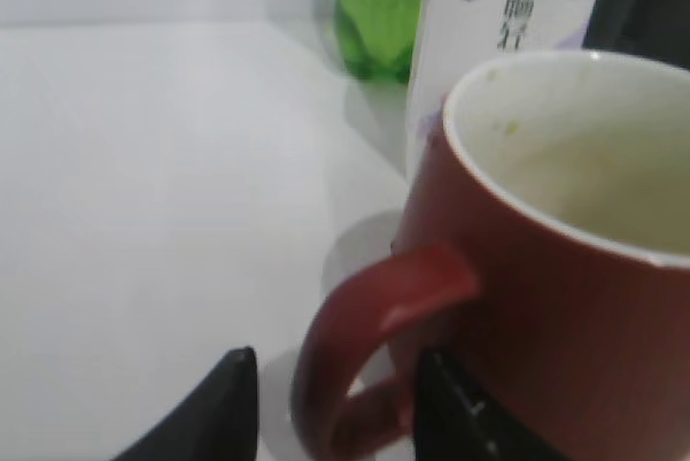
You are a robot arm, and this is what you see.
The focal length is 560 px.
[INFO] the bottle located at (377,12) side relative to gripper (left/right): right
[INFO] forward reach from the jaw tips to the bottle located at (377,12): 202 mm
